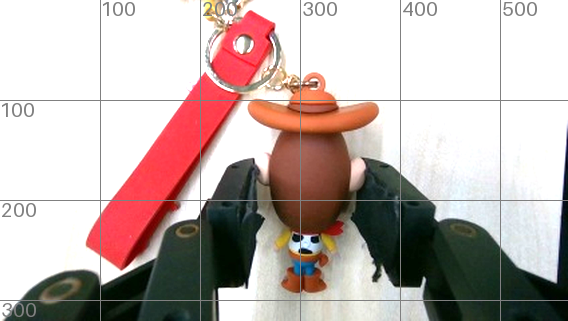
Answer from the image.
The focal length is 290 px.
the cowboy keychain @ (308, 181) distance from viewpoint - 8.0cm
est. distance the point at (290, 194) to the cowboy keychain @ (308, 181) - 0.7cm
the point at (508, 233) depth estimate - 10.9cm
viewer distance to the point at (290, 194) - 8.2cm
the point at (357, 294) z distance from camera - 11.0cm
